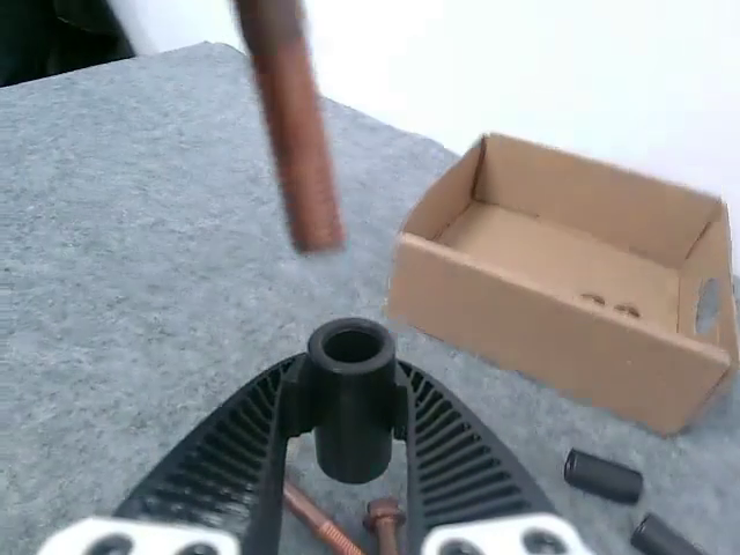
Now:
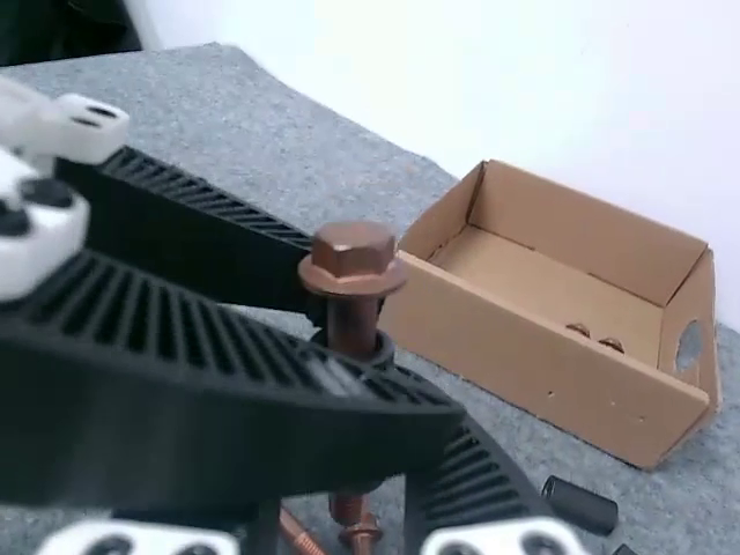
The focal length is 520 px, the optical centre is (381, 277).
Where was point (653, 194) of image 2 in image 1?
[662, 154]
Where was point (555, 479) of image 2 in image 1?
[577, 452]
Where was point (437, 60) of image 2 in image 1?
[429, 36]
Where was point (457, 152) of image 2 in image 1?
[457, 128]
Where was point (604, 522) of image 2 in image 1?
[628, 492]
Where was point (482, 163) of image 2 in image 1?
[483, 137]
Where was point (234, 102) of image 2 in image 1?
[230, 99]
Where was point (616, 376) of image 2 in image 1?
[632, 343]
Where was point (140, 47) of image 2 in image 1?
[133, 54]
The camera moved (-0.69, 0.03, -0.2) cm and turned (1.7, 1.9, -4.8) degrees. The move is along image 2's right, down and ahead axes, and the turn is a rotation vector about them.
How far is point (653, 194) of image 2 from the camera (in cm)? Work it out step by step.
Match in image 1: (662, 154)
Lens distortion: small
Corrected for the turn = (662, 154) rotated by (-1.7, -1.9, 4.8) degrees = (647, 195)
Shift in x = 647 − 653 = -6 px, too small to triangulate
Estimated depth ≈ 44.8 cm
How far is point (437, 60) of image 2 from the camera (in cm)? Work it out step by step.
Match in image 1: (429, 36)
Lens distortion: small
Corrected for the turn = (429, 36) rotated by (-1.7, -1.9, 4.8) degrees = (430, 59)
Shift in x = 430 − 437 = -7 px, too small to triangulate
Estimated depth ≈ 52.6 cm
